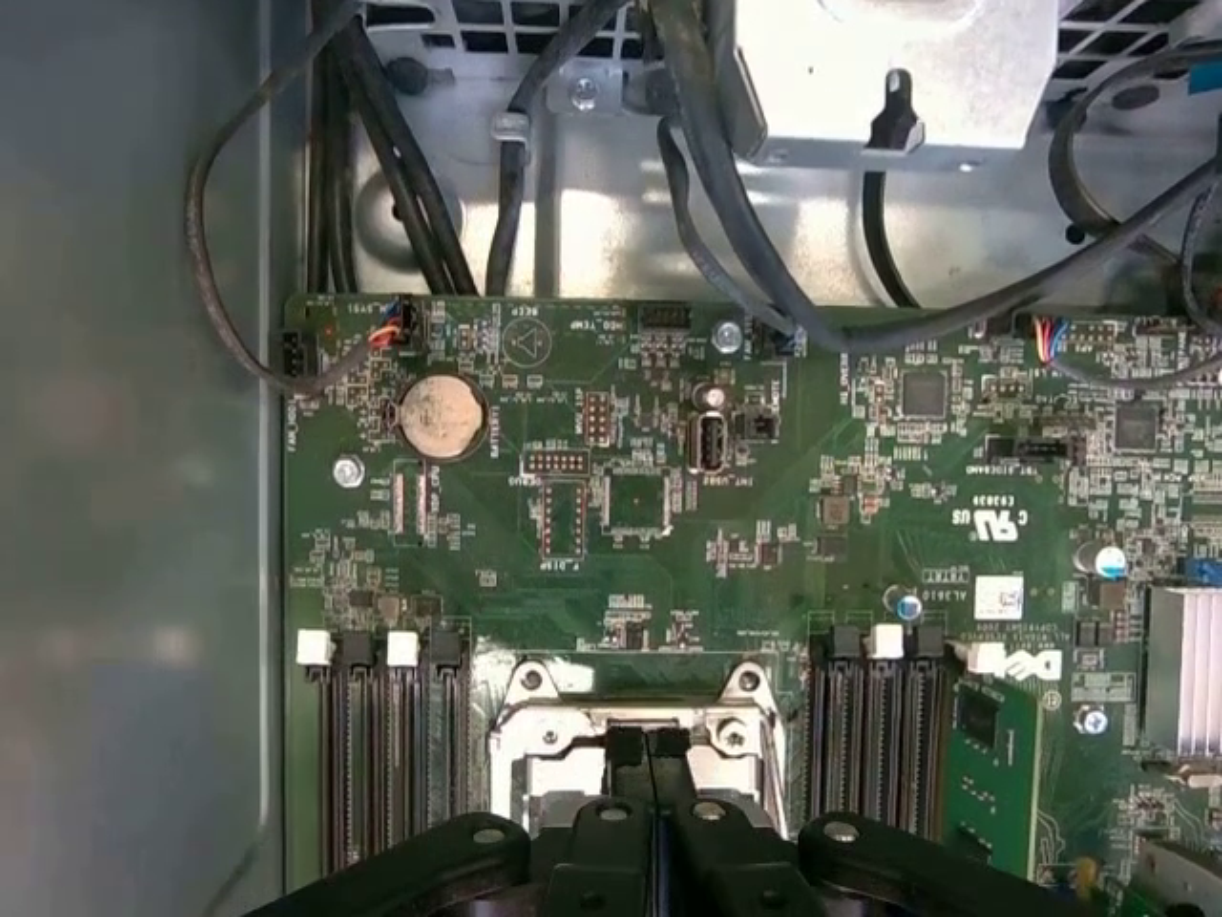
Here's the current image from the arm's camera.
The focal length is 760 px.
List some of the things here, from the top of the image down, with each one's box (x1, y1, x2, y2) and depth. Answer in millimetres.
black cable: [485, 0, 630, 296], 173 mm
black cable: [651, 0, 1214, 353], 184 mm
black cable: [338, 23, 479, 296], 190 mm
black cable: [1048, 40, 1222, 266], 182 mm
black cable: [340, 59, 454, 294], 195 mm
silver screw: [569, 76, 600, 113], 199 mm
black cable: [657, 117, 794, 334], 135 mm
black cable: [861, 172, 920, 309], 199 mm
green circuit board: [284, 296, 1222, 886], 193 mm
silver screw: [712, 321, 745, 355], 191 mm
silver screw: [332, 455, 365, 489], 188 mm
cylindrical capacitor: [1073, 541, 1127, 581], 191 mm
cylindrical capacitor: [882, 585, 922, 623], 189 mm
black memory slot: [855, 661, 903, 825], 194 mm
silver screw: [1077, 707, 1109, 736], 199 mm
silver screw: [823, 821, 859, 844], 107 mm

